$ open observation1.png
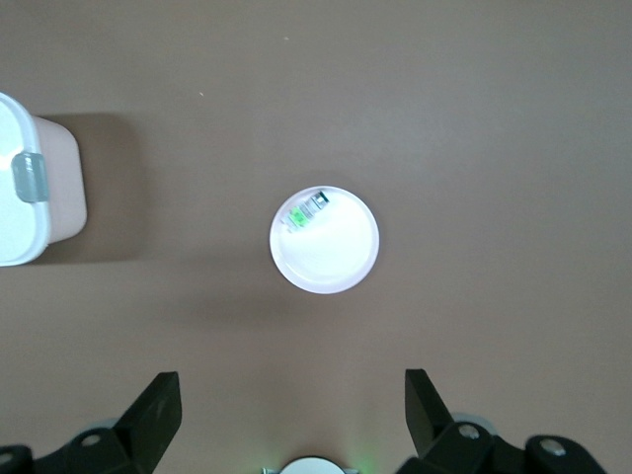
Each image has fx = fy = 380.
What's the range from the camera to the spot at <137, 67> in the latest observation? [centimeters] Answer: About 63 centimetres.
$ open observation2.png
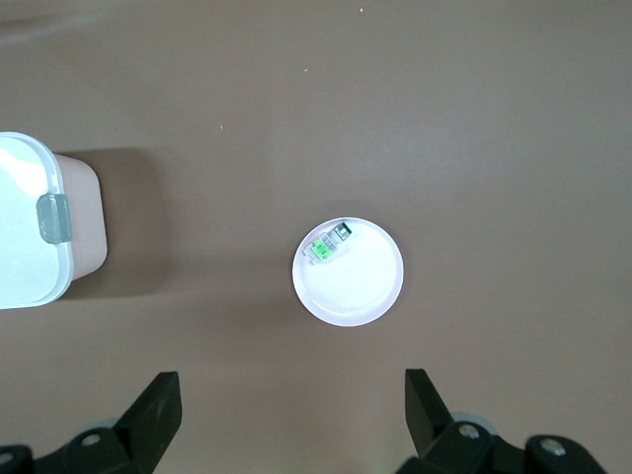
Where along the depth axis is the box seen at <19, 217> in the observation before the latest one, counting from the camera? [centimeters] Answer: It's roughly 51 centimetres from the lens.
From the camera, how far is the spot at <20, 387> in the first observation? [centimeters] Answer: Its depth is about 72 centimetres.
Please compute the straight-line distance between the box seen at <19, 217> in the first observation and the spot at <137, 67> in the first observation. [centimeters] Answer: My estimate is 30 centimetres.
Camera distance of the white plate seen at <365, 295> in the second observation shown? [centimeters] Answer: Roughly 65 centimetres from the viewpoint.
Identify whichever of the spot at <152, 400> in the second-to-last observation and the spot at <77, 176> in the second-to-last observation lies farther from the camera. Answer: That would be the spot at <77, 176> in the second-to-last observation.
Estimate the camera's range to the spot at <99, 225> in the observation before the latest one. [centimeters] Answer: The spot at <99, 225> in the observation before the latest one sits about 67 centimetres away.
